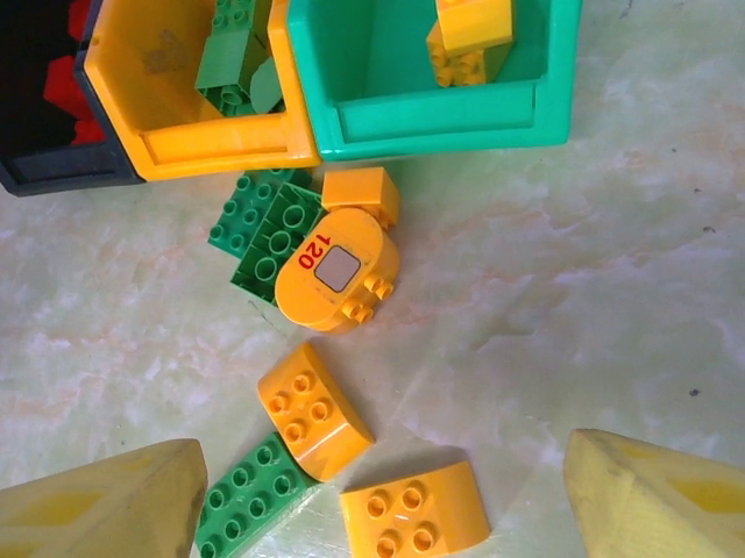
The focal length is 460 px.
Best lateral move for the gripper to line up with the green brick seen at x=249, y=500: left.
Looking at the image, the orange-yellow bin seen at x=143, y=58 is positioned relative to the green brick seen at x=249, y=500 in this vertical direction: up.
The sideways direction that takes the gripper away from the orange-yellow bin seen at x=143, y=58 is right.
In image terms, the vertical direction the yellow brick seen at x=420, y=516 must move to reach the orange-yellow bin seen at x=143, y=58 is up.
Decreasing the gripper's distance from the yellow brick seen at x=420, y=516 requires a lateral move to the right.
